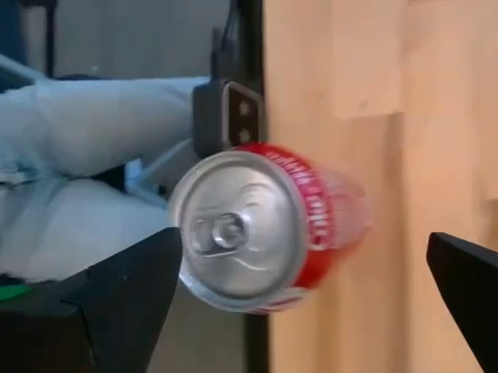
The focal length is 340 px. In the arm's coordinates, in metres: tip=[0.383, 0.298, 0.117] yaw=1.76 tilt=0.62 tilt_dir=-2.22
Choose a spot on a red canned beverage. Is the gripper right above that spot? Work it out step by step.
Red canned beverage: pixel (269, 211)
Where the gripper would land: (316, 243)
Gap right in the picture ~ -0.014 m
Gap up in the picture ~ 0.010 m
Picture right, in the arm's axes = (cos(yaw), sin(yaw)) = (cos(1.76), sin(1.76)) = (-0.188, 0.982)
Picture up, in the arm's axes = (-sin(yaw), cos(yaw)) = (-0.982, -0.188)
Move = gap right * picture right + gap up * picture up = -0.014 * (-0.188, 0.982) + 0.010 * (-0.982, -0.188) = (-0.007, -0.016) m
Target = tip + move = (0.383, 0.298) + (-0.007, -0.016) = (0.376, 0.282) m
Length of the move = sqrt((-0.007)**2 + (-0.016)**2) = 0.017 m
Lined up (within 0.02 m)? 0.017 < 0.02, so yes
